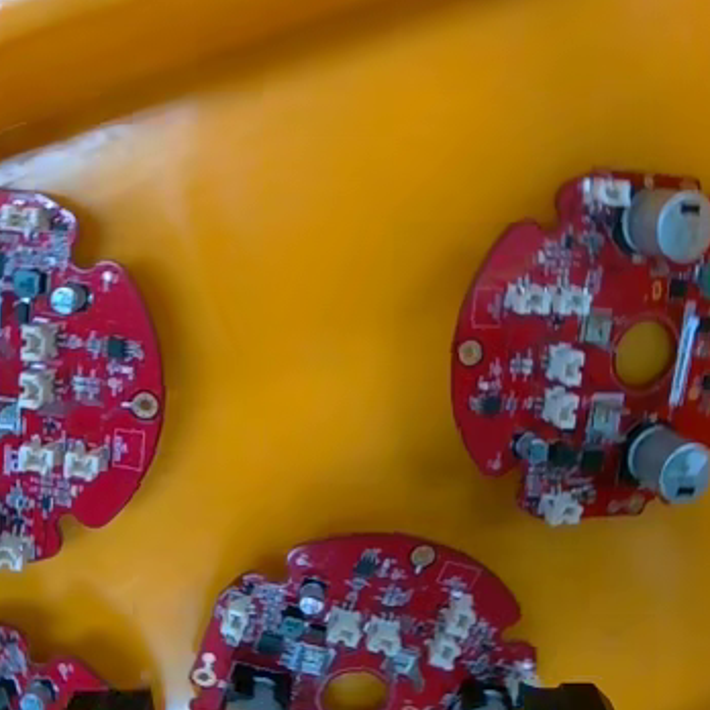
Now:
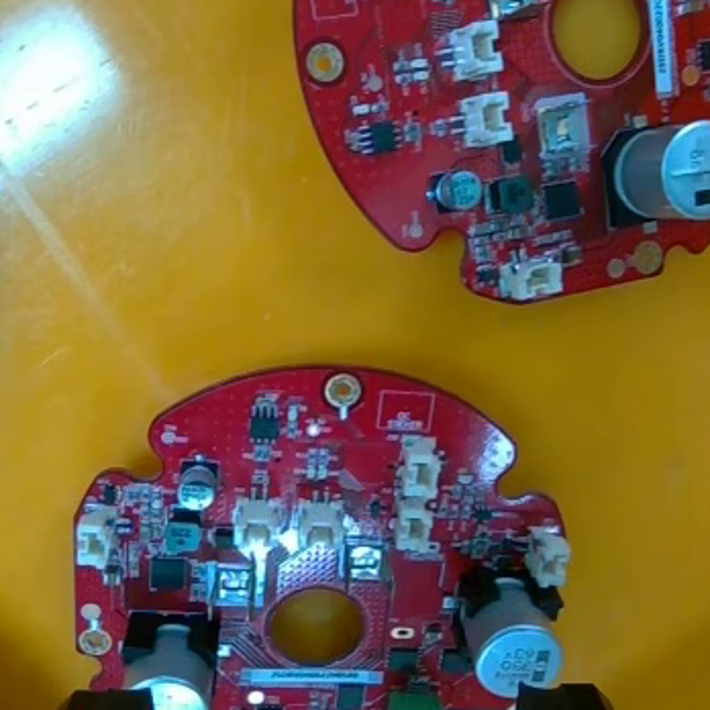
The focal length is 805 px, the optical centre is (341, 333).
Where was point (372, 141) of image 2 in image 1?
[485, 406]
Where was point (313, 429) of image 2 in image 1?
[395, 575]
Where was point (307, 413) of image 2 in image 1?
[395, 564]
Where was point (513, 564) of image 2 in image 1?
[496, 681]
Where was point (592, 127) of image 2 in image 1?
[622, 417]
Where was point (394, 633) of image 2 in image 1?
[404, 709]
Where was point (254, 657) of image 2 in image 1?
[305, 707]
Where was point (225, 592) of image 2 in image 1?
[305, 663]
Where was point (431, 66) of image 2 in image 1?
[534, 365]
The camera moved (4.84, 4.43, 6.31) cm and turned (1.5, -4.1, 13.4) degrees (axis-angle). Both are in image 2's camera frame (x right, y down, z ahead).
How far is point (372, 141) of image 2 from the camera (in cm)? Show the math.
Same point in image 1: (485, 406)
Lens distortion: small
With the camera's turn undone = (485, 406) rotated by (-1.5, 4.1, -13.4) degrees = (561, 386)
Shift in y = 386 - 141 = 245 px
Pixels from centre = 386 - 333 = 53 px
Depth = (focal length * move down - pixels from centre * move ahead) / shift = (805 * 4.43 - 53 * 6.31) / 245 = (3566.15 - 334.43) / 245 = 3231.72 / 245 = 13.2 cm
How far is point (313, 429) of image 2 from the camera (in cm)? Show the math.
Same point in image 1: (395, 575)
Lens distortion: small
With the camera's turn undone = (395, 575) rotated by (-1.5, 4.1, -13.4) degrees = (512, 574)
Shift in x = 512 - 313 = 199 px
Pixels from centre = 512 - 341 = 171 px
Depth = (focal length * move right - pixels from centre * move ahead) / shift = (805 * 4.84 - 171 * 6.31) / 199 = (3896.2 - 1079.01) / 199 = 2817.19 / 199 = 14.2 cm
